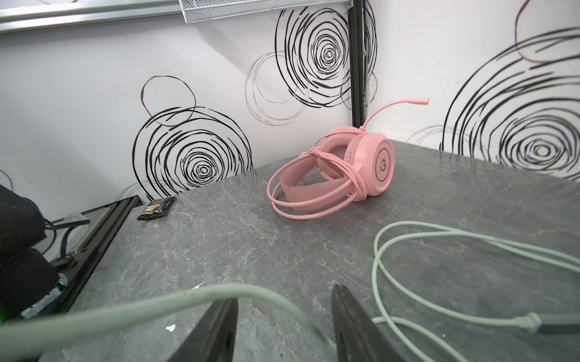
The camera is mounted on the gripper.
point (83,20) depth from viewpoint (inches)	16.1
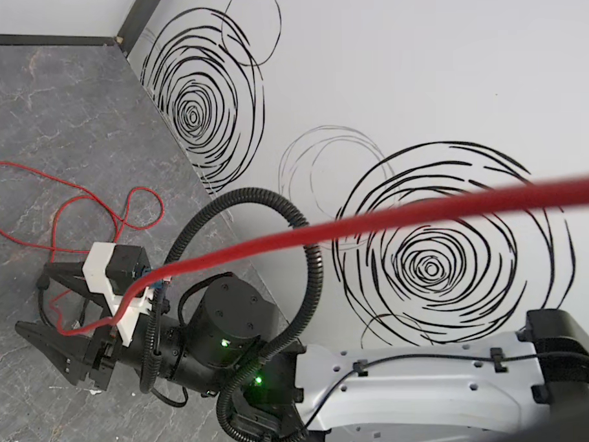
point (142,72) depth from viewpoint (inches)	36.4
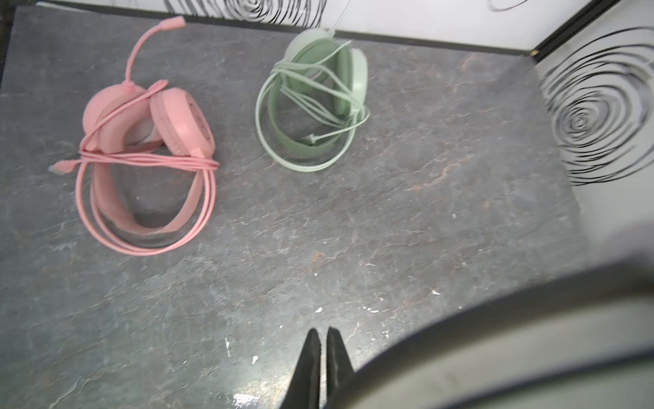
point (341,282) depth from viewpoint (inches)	15.7
